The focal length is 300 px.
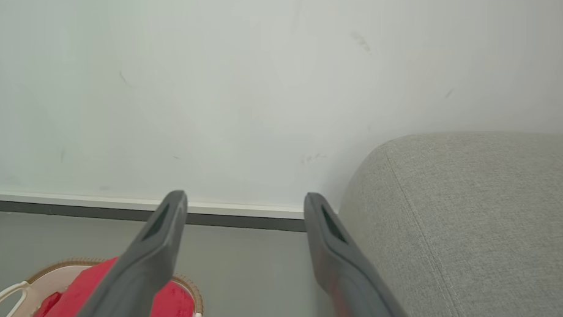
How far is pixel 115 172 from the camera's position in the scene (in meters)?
0.666

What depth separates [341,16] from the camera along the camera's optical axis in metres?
0.491

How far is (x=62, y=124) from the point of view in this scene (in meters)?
0.603

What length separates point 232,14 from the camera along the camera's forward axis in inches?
19.37

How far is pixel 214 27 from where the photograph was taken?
19.77 inches

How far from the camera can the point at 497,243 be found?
255mm

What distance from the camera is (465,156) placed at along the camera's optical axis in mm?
366

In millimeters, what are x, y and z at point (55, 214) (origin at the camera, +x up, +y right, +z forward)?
(-151, -622, 742)

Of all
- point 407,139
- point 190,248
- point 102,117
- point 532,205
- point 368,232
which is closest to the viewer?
point 532,205

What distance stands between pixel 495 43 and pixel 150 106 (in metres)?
0.605

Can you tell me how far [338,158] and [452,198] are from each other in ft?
1.061

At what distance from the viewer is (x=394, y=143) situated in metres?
0.443

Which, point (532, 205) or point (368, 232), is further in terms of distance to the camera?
point (368, 232)

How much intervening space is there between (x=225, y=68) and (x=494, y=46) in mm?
436

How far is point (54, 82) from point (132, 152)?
20.0 cm

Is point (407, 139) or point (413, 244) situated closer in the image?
point (413, 244)

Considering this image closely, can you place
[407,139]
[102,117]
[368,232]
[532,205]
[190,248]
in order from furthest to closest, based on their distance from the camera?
[190,248] > [102,117] > [407,139] > [368,232] > [532,205]

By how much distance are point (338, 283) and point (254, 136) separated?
54.1 cm

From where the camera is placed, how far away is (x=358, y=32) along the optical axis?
503 mm

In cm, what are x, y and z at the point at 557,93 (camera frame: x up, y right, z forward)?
(11.0, 46.5, 54.1)

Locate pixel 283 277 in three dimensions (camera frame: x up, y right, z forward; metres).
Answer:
(-0.253, 0.002, 0.622)

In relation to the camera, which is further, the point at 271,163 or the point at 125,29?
the point at 271,163

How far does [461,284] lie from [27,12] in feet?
2.410
